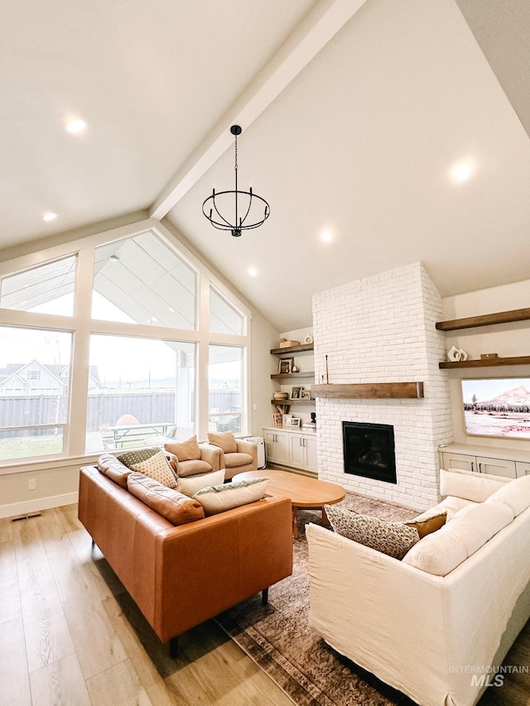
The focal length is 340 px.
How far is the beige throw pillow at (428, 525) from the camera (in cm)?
188.3
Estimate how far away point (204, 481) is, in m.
2.482
